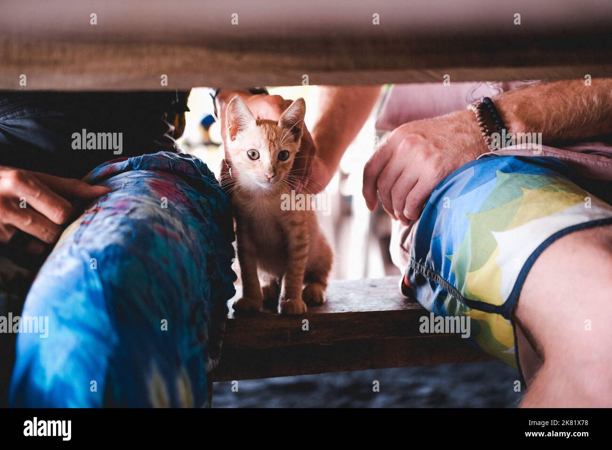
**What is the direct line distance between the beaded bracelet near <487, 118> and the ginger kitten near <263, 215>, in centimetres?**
26.2

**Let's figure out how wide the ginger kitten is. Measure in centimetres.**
8.5

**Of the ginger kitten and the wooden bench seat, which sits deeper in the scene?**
ginger kitten

